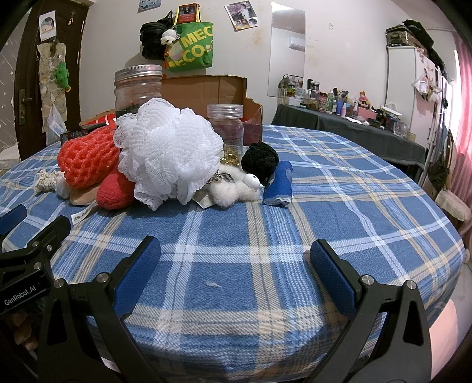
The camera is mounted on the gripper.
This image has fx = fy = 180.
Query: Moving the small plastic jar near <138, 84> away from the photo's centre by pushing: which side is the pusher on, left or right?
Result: right
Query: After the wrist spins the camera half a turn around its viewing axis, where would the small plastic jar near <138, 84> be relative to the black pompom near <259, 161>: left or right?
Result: right
